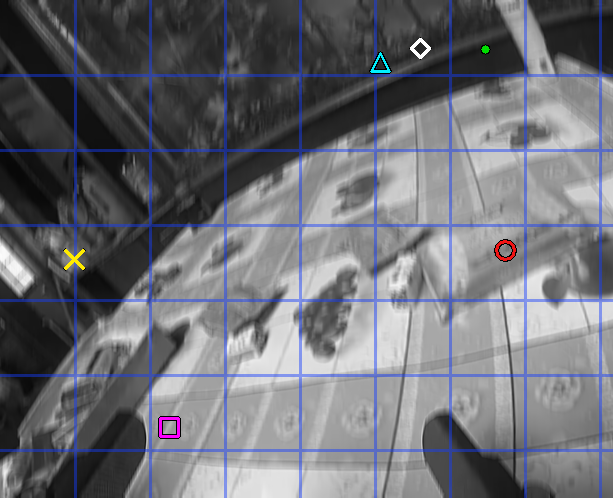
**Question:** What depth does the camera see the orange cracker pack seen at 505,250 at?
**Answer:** 20 cm.

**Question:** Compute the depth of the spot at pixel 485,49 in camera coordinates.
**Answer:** 97 cm.

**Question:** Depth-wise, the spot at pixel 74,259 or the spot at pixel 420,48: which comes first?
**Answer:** The spot at pixel 420,48.

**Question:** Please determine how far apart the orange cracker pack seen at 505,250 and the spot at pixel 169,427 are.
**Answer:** 28 cm.

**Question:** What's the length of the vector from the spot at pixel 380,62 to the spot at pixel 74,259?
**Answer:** 181 cm.

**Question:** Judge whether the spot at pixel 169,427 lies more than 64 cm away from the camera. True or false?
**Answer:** False.

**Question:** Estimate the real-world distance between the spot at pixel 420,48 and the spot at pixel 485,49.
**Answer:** 21 cm.

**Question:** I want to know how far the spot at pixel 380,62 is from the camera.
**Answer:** 115 cm.

